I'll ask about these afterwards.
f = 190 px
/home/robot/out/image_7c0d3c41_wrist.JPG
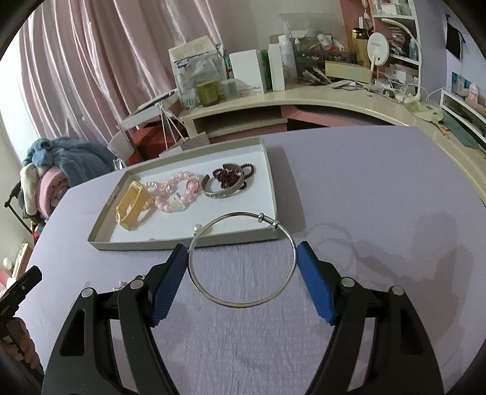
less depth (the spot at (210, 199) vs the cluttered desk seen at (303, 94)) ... The spot at (210, 199)
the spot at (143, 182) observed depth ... 13.8in
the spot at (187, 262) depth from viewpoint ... 4.5in
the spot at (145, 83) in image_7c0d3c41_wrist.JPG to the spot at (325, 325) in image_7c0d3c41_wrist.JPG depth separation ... 27.1in
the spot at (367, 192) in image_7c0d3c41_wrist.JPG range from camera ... 8.4in
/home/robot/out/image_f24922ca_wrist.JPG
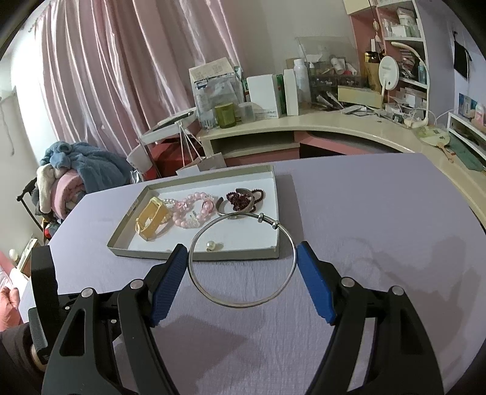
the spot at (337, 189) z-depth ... 11.8in
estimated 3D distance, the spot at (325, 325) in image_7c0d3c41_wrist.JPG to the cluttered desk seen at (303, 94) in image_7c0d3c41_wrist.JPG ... 26.9in
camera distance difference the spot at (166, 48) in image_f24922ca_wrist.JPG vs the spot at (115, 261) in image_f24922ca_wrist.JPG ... 17.5in
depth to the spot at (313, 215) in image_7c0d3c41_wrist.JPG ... 8.3in
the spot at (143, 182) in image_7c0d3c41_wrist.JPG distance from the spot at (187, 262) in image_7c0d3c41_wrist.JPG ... 11.8in
